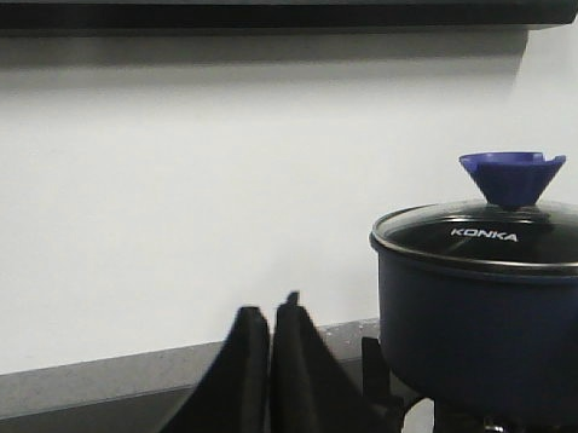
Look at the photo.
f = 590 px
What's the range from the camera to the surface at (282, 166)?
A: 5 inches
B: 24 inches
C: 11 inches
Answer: B: 24 inches
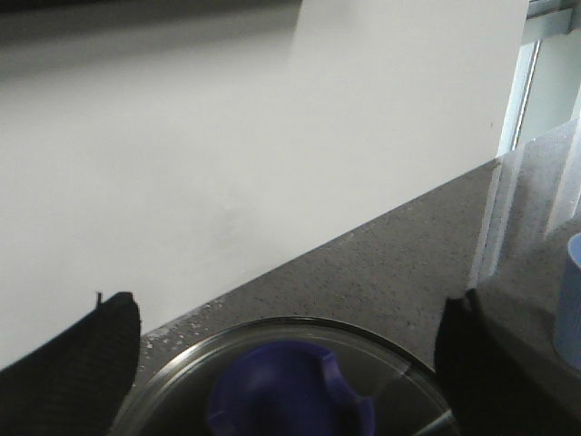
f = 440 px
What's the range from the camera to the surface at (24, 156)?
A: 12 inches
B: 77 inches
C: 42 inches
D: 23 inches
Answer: A: 12 inches
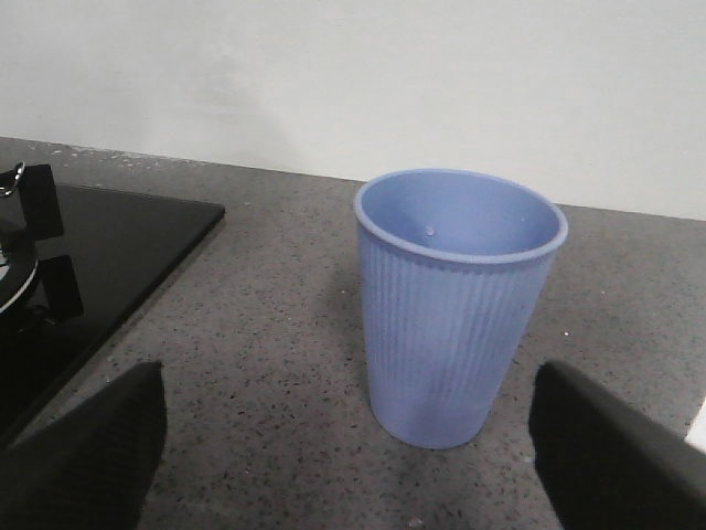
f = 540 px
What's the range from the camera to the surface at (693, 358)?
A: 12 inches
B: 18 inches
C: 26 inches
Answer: A: 12 inches
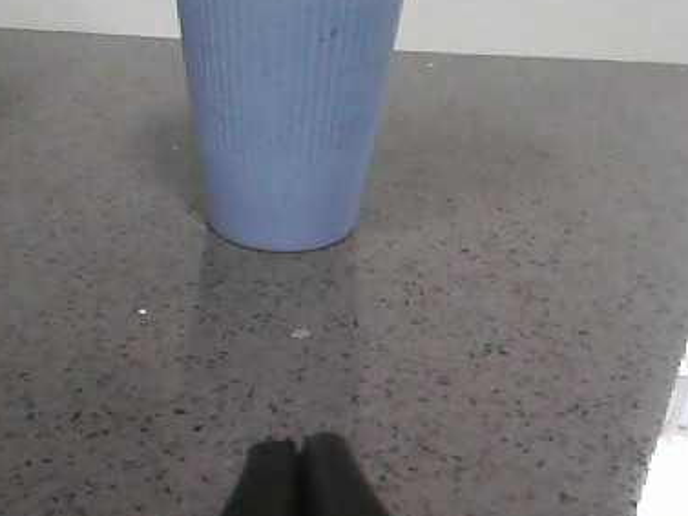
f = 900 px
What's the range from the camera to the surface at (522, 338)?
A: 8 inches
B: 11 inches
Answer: B: 11 inches
